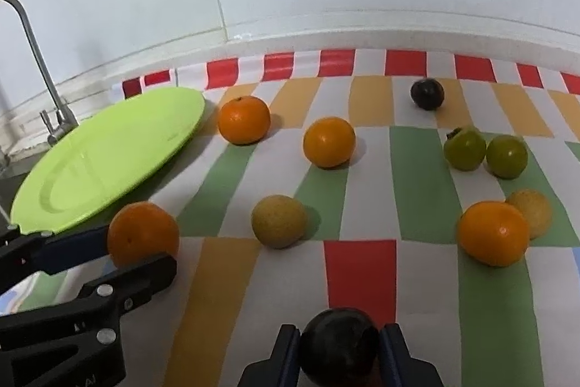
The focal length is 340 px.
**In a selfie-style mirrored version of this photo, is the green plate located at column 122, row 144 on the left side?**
no

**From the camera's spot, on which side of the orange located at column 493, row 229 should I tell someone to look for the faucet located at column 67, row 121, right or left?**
left

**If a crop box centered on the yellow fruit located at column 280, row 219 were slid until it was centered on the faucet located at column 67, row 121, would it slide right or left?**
left

